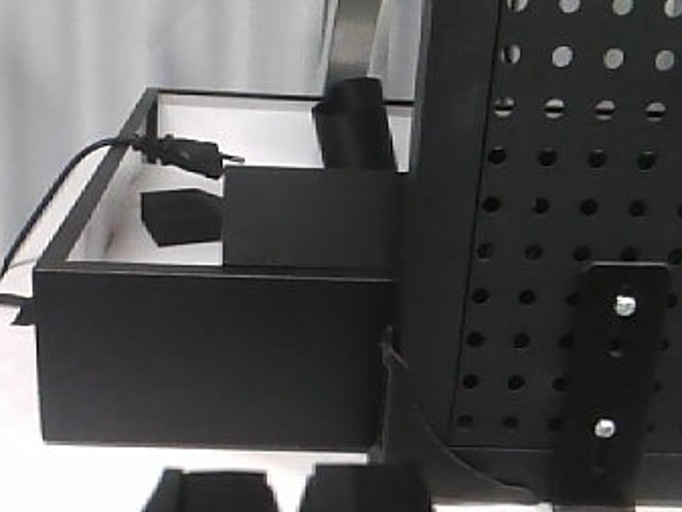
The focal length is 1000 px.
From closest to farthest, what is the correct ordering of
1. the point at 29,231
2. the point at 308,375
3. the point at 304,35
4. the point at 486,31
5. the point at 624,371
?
1. the point at 486,31
2. the point at 624,371
3. the point at 308,375
4. the point at 29,231
5. the point at 304,35

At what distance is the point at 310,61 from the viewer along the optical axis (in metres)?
1.039

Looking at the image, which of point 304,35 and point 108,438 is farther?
point 304,35

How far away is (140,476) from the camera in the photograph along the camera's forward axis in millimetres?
364

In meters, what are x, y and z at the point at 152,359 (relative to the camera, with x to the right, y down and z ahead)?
(-0.071, 0.039, 0.369)

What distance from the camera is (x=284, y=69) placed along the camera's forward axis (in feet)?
3.435

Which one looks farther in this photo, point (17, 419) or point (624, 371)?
point (17, 419)

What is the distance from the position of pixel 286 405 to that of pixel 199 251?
0.183m

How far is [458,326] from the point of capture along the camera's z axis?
33.7 cm

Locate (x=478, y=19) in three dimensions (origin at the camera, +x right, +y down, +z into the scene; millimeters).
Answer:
(41, -72, 306)

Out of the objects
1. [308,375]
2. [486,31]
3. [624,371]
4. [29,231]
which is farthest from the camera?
[29,231]

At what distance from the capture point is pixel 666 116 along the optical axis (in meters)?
0.320

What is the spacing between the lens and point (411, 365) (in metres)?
0.341

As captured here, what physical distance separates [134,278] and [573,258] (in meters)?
0.154

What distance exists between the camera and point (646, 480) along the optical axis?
1.191 ft

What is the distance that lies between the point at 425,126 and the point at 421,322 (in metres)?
0.067

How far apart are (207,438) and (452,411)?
98mm

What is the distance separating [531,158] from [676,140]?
0.046 meters

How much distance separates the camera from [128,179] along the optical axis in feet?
1.805

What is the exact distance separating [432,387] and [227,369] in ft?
0.260

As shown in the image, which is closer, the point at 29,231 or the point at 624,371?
the point at 624,371

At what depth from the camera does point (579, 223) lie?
32.9 cm

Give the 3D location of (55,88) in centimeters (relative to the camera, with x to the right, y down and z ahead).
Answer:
(-30.4, -17.9, 104.9)
